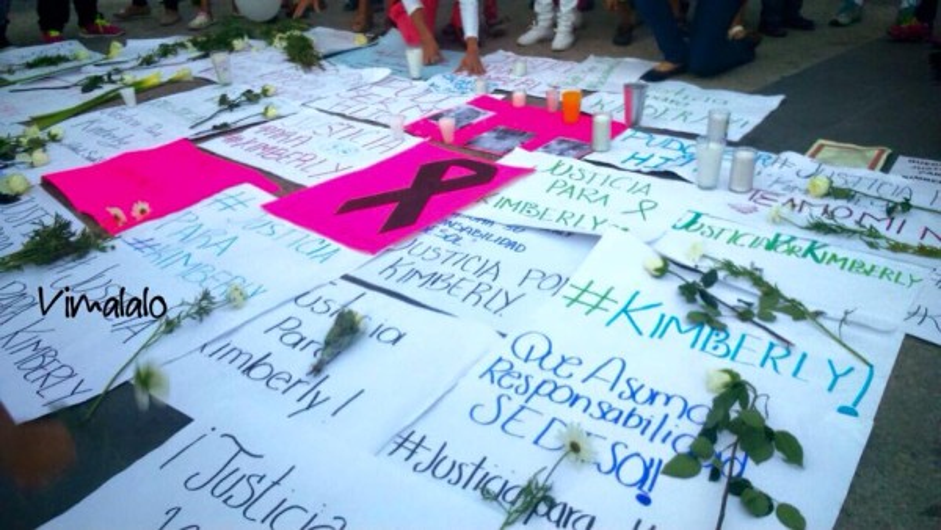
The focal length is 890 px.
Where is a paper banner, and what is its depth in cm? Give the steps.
Pixel: (345, 377)
Edge pixels: (170, 380), (496, 336)
Apparent size = sqrt((496 - 170)^2 + (380 - 336)^2) = 329 px
True size ≈ 60.6 cm
Depth = focal length * true size / apparent size = 890 * 60.6 / 329 = 163.9 cm
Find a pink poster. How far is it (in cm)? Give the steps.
Pixel: (392, 196)
Edge pixels: (276, 215), (527, 168)
Apparent size = sqrt((527 - 276)^2 + (215 - 168)^2) = 255 px
True size ≈ 63.6 cm
Depth = focal length * true size / apparent size = 890 * 63.6 / 255 = 222.0 cm
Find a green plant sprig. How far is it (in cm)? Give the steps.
Pixel: (775, 301)
Edge pixels: (704, 257), (871, 363)
Apparent size = sqrt((871 - 704)^2 + (363 - 257)^2) = 198 px
True size ≈ 37.6 cm
Depth = focal length * true size / apparent size = 890 * 37.6 / 198 = 169.0 cm
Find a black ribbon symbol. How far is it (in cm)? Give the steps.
Pixel: (422, 190)
Edge pixels: (337, 212), (491, 165)
Apparent size = sqrt((491 - 337)^2 + (212 - 165)^2) = 161 px
True size ≈ 40.4 cm
Depth = focal length * true size / apparent size = 890 * 40.4 / 161 = 223.3 cm
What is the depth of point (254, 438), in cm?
149.7
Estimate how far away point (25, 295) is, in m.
1.919
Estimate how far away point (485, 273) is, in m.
1.874
